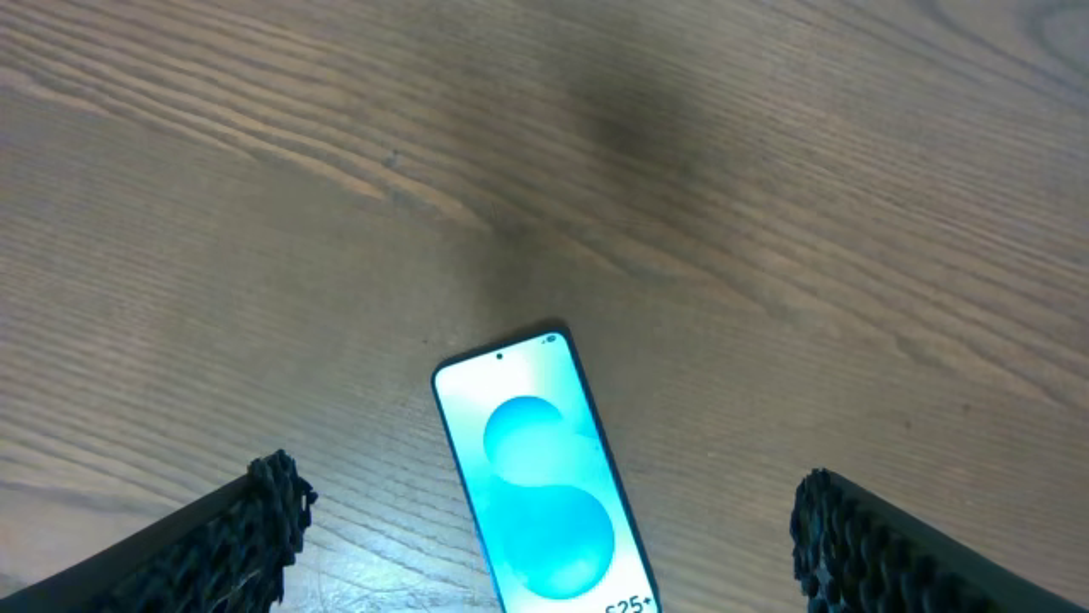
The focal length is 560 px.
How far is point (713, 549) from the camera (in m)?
0.289
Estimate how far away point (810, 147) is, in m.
0.334
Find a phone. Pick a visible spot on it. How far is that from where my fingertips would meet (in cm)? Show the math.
Where the fingertips would meet: pixel (543, 503), depth: about 9.5 cm
Phone: pixel (565, 555), depth: about 27.4 cm
Ahead = object depth - fingertip depth = 27.4 - 9.5 = 17.9 cm
Right of the fingertips: about 0.9 cm
Down from the fingertips: about 9.0 cm
Distance = sqrt(ahead^2 + right^2 + down^2) = sqrt(17.9^2 + 0.9^2 + 9.0^2) = 20.1 cm
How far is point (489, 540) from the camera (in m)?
0.274
